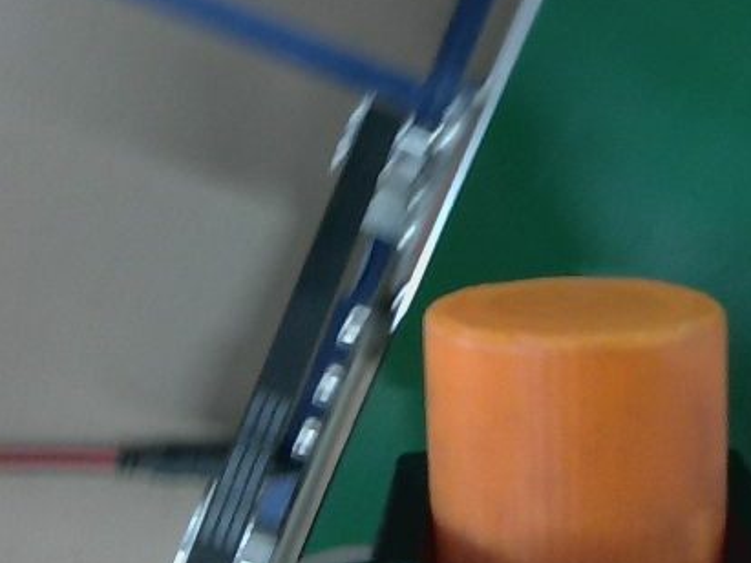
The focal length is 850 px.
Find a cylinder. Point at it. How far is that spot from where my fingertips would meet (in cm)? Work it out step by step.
Where the fingertips would meet: at (565, 499), depth ≈ 16.0 cm
Cylinder: at (578, 388), depth ≈ 10.6 cm
Forward = object depth - fingertip depth = 10.6 - 16.0 = -5.4 cm
Right of the fingertips ≈ -0.3 cm
Down from the fingertips ≈ -3.3 cm
Straight-line distance = √(forward² + right² + down²) = √((-5.4)² + (-0.3)² + (-3.3)²) = 6.3 cm
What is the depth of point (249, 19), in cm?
25.1
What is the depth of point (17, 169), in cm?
24.9
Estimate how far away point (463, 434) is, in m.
0.12
